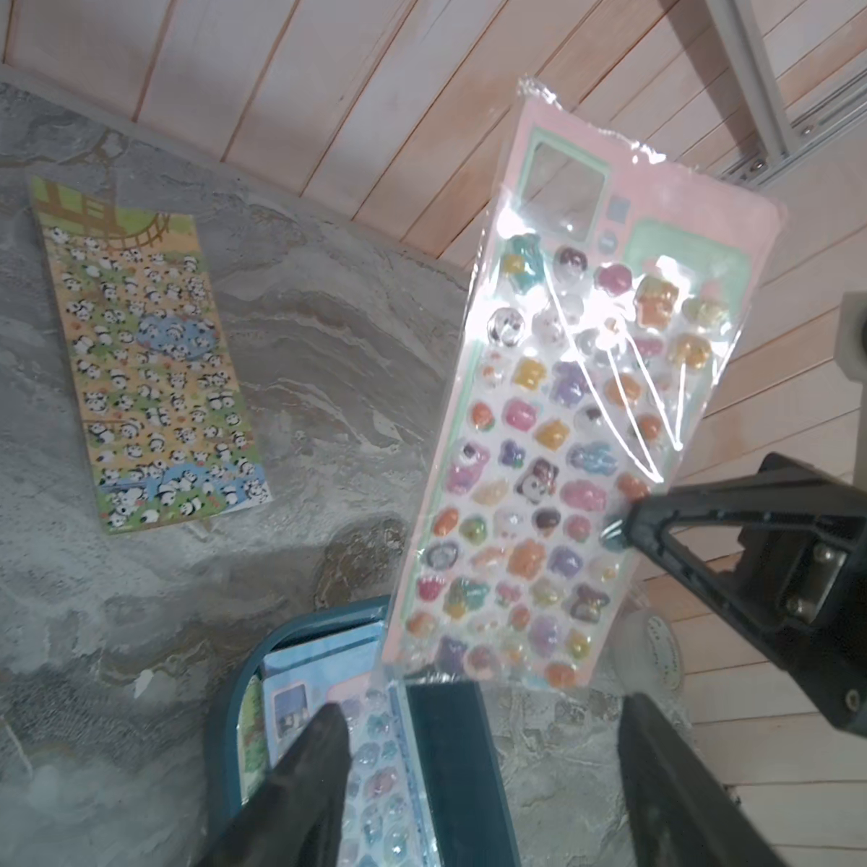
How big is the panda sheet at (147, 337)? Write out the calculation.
Physical span: about 21.5 cm
Endpoints: (120, 208), (187, 519)
Span in the image = sqrt((187 - 120)^2 + (519 - 208)^2) = 318 px
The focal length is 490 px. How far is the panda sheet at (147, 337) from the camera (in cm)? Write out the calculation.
Depth = focal length * physical span / span in the image = 490 * 21.5 / 318 = 33.1 cm
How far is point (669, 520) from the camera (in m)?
0.179
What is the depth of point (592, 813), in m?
0.458
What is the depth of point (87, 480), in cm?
27.1
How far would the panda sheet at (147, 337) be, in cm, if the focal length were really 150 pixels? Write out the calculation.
Depth = focal length * physical span / span in the image = 150 * 21.5 / 318 = 10.1 cm
